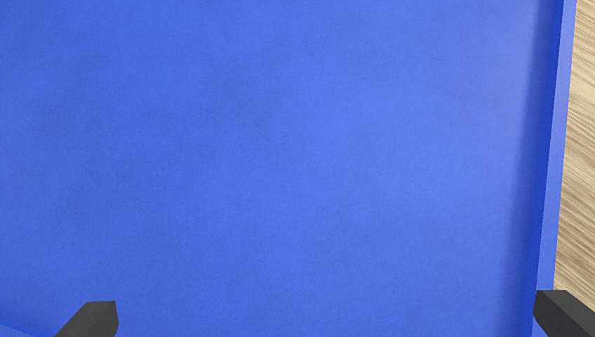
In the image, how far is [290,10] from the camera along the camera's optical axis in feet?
0.599

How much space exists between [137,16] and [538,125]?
17.1cm

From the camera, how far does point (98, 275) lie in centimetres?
13.9

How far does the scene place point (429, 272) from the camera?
5.52 inches

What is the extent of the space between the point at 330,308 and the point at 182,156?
76mm

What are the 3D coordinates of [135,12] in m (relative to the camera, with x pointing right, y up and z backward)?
(-0.070, 0.068, -0.182)

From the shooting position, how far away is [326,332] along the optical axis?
0.133 meters

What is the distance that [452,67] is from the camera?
0.563 feet

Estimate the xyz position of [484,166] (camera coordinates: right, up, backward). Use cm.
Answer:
(6.9, 0.1, -15.5)

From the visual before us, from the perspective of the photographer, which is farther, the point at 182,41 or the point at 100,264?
the point at 182,41

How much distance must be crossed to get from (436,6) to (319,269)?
12.6 centimetres

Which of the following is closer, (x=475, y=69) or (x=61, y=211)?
(x=61, y=211)

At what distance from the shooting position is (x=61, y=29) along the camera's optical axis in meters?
0.178

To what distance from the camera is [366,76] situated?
170mm

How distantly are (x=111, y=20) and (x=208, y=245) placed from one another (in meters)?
0.110

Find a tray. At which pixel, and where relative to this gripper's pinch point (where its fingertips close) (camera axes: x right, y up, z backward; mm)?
(282, 165), offset (-12, 33, -58)

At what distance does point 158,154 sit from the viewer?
0.513 ft
